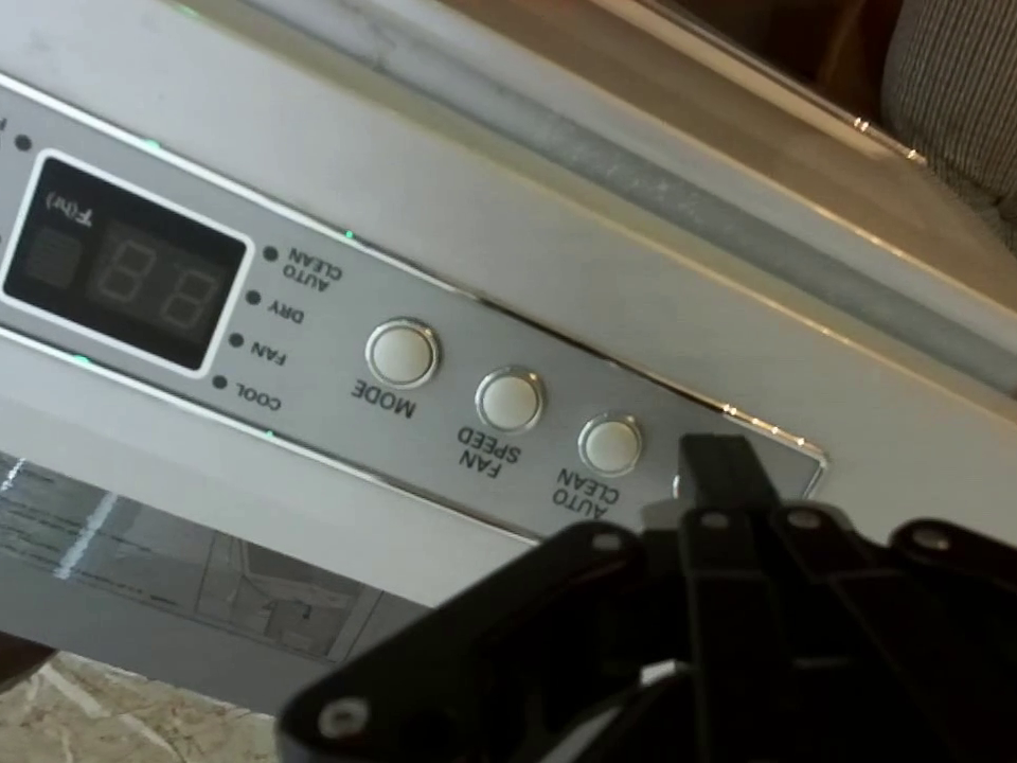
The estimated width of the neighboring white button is 0.015 meters.
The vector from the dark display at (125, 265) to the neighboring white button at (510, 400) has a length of 0.083 meters.
